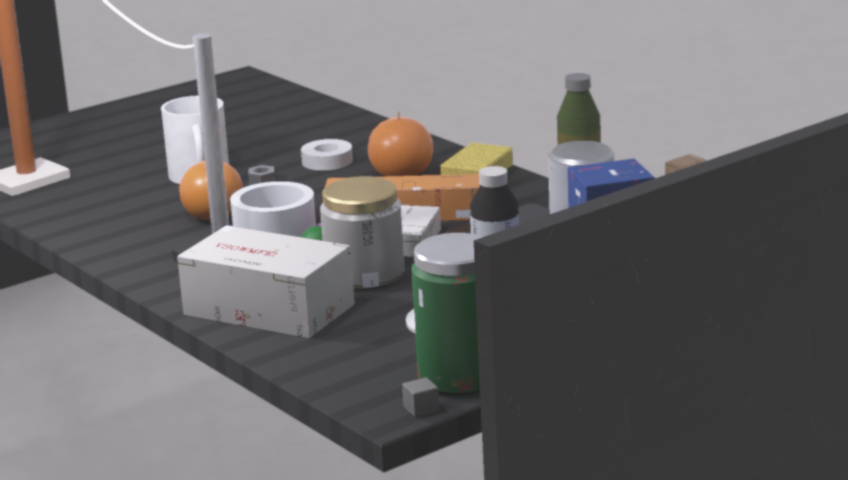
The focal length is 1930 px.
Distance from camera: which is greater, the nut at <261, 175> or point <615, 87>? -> point <615, 87>
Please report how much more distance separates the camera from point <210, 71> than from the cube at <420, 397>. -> about 0.29 meters
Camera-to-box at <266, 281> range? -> about 1.99 meters
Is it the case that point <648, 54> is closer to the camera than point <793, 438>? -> no
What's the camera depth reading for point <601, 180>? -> about 2.01 meters
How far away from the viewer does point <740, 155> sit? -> about 1.70 meters
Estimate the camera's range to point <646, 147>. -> about 4.86 meters
